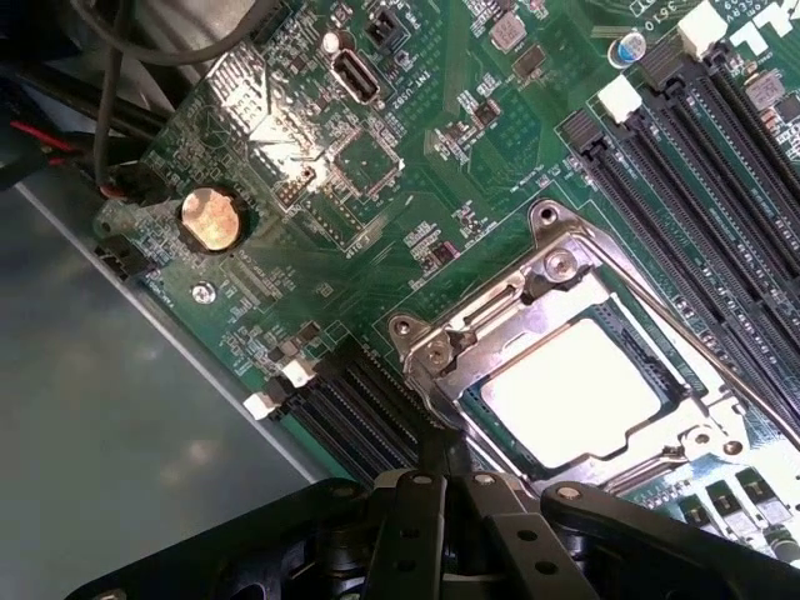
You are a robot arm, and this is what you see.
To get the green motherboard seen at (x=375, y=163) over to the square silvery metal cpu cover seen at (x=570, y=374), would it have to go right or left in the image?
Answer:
Right.
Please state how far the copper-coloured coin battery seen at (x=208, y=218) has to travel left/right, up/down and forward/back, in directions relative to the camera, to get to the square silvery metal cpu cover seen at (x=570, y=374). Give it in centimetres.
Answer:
11.1 centimeters right, 4.8 centimeters down, 0.8 centimeters back.
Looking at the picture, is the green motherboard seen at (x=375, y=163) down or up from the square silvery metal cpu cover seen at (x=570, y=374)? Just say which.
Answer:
Up.
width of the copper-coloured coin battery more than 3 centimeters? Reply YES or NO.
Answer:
NO.
